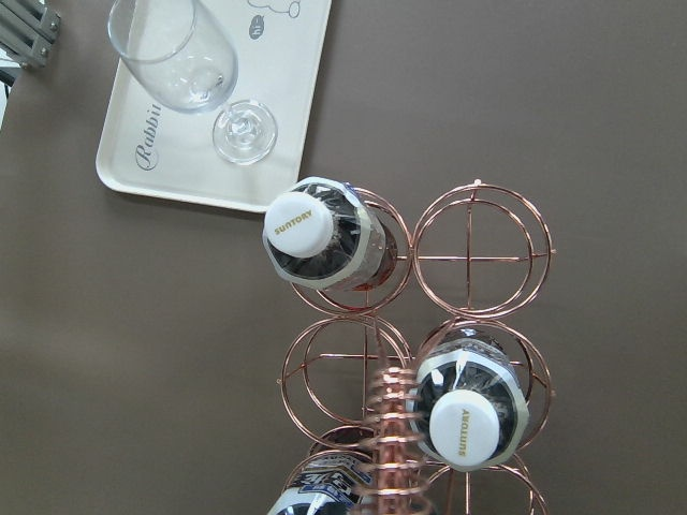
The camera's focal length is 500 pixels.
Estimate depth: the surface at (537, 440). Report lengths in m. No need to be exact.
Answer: 0.46 meters.
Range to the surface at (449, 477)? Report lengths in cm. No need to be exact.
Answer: 46 centimeters.
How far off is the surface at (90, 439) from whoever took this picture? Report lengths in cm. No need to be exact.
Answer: 51 centimeters.
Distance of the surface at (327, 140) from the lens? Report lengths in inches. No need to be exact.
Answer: 20 inches.
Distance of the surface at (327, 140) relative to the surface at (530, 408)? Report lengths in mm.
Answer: 329 millimeters.
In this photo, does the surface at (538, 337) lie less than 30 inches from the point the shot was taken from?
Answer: Yes.
